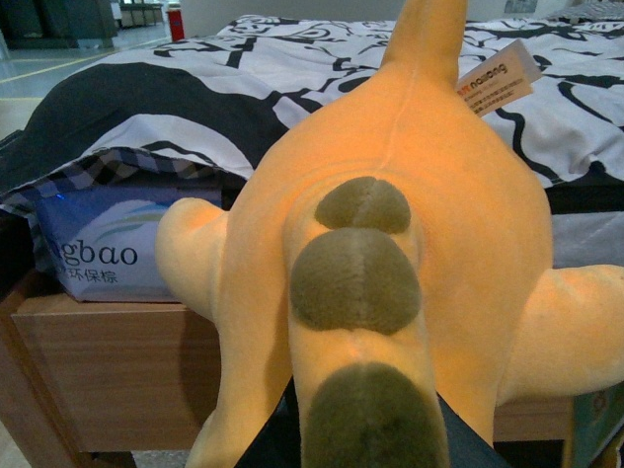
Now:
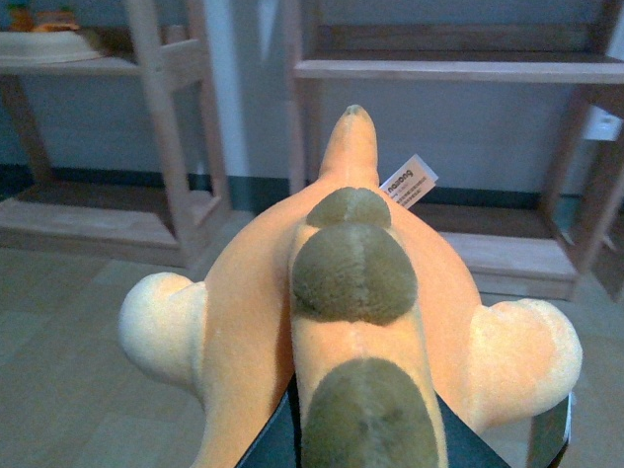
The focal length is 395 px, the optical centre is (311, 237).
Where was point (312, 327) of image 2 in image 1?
moved
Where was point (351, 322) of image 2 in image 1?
moved
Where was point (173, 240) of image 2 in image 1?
hidden
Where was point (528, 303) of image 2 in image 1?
moved
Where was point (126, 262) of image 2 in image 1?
hidden
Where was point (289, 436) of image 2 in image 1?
on the gripper
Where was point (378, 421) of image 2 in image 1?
on the gripper
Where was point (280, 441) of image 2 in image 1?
on the gripper
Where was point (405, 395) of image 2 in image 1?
on the gripper
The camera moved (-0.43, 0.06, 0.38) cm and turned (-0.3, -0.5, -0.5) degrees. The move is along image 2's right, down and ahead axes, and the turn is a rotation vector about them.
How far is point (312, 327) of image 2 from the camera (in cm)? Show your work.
In image 1: it moved, so can't triangulate
Depth by eye ≈ 7.1 cm
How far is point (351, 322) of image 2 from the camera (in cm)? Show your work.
In image 1: it moved, so can't triangulate
Depth by eye ≈ 6.9 cm
